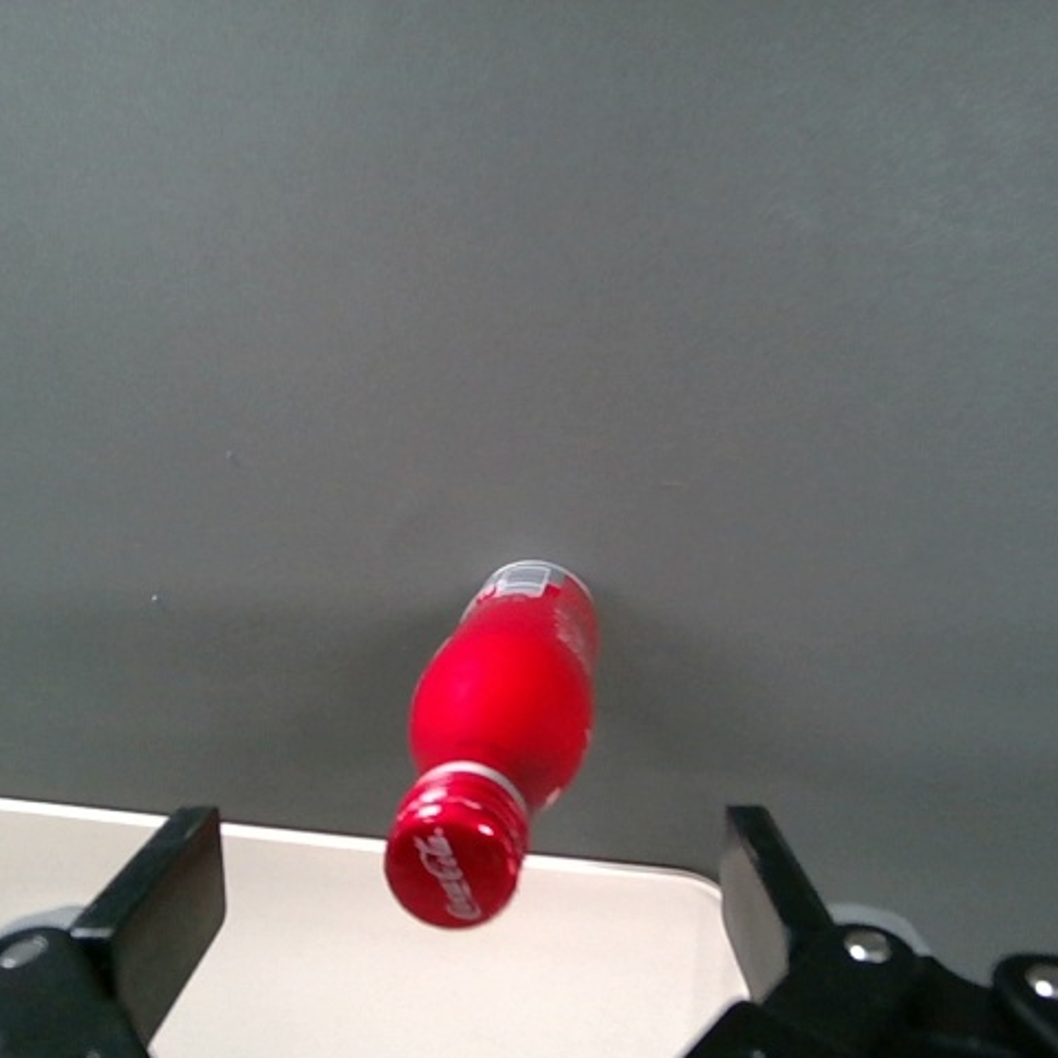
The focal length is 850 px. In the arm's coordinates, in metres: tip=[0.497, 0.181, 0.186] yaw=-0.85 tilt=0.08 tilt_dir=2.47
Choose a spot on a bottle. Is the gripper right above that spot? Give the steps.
Bottle: at (499, 715)
Where the gripper would land: (486, 745)
Offset right in the picture ≈ 0.001 m
Offset up in the picture ≈ 0.000 m
Picture right, in the arm's axes = (cos(yaw), sin(yaw)) = (cos(-0.85), sin(-0.85)) = (0.660, -0.751)
Picture up, in the arm's axes = (-sin(yaw), cos(yaw)) = (0.751, 0.660)
Move = offset right * picture right + offset up * picture up = 0.001 * (0.660, -0.751) + 0.000 * (0.751, 0.660) = (0.001, -0.001) m
New position = tip + move = (0.497, 0.181) + (0.001, -0.001) = (0.498, 0.180) m
Distance to move = sqrt(0.001^2 + (-0.001)^2) = 0.001 m
Lined up (within 0.02 m)? 0.001 < 0.02, so yes
